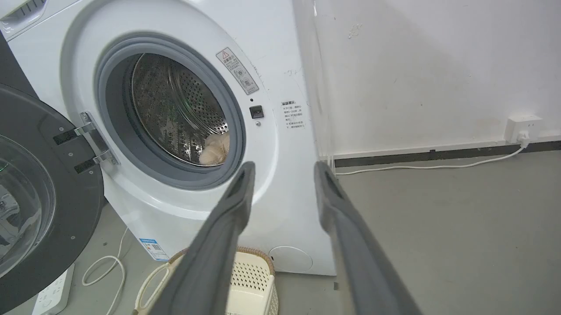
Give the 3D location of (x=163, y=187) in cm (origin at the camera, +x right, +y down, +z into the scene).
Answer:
(-29.7, 8.4, 54.8)

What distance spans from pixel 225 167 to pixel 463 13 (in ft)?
2.790

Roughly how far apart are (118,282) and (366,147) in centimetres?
106.5

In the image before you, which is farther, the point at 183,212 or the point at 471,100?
the point at 471,100

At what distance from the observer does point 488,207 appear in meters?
0.638

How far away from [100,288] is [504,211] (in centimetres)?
133.0

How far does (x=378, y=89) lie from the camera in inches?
31.59

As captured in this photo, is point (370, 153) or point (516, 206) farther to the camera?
point (370, 153)

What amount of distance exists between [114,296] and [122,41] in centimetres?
77.0

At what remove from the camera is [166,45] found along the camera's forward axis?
355 millimetres

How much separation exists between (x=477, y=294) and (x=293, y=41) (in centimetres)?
66.1

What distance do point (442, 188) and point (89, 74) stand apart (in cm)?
105.9

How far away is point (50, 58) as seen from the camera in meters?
0.402

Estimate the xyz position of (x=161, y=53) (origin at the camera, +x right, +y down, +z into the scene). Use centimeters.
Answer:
(-20.1, -17.4, 36.2)

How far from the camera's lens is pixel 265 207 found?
46.9 centimetres

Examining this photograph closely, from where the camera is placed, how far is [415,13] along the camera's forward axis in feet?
2.180

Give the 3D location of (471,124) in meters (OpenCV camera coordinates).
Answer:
(0.724, -0.116, 0.782)

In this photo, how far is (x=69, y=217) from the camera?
458 millimetres

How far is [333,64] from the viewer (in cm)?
80.0

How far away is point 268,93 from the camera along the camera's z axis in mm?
339

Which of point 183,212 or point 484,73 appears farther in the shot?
point 484,73

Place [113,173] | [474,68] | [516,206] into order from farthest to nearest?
[474,68] → [516,206] → [113,173]

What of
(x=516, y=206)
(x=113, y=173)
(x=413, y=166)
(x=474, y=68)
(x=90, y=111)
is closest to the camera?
(x=90, y=111)
